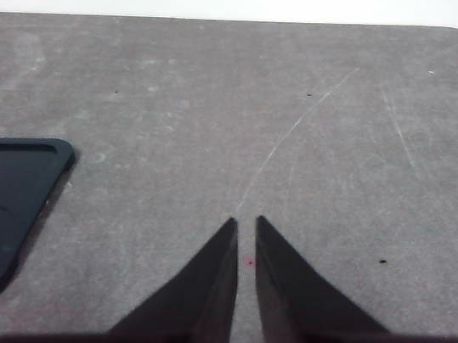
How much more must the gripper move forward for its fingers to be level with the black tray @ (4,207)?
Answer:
0.136 m
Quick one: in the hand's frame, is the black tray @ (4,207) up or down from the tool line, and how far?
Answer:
down 0.074 m
